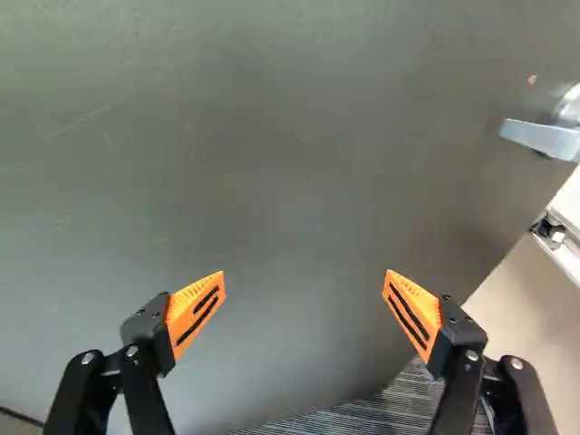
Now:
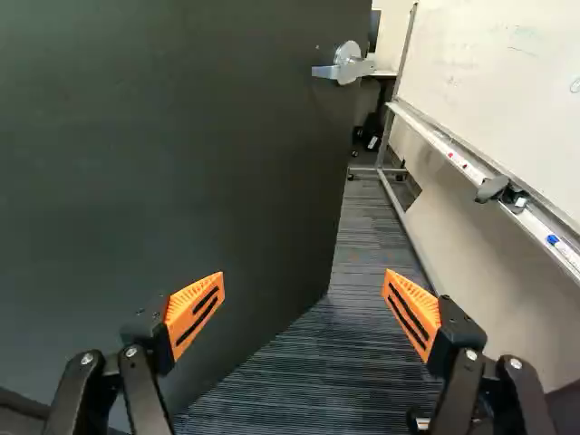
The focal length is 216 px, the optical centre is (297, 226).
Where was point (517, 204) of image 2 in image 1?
[553, 239]
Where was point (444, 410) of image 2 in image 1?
on the gripper
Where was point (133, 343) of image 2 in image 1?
on the gripper
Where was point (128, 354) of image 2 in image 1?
on the gripper
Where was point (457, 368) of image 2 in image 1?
on the gripper
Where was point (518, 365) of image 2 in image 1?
on the gripper
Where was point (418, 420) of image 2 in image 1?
out of view
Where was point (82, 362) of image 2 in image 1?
on the gripper
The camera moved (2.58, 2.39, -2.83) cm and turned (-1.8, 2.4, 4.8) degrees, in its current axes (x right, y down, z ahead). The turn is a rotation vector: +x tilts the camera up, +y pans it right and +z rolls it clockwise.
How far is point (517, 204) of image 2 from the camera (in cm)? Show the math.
In image 1: (553, 239)
Lens distortion: too large to triangulate
Depth: about 61.5 cm
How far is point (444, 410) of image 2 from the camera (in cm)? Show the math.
In image 1: it moves with the camera, so can't triangulate
Depth: about 8.1 cm
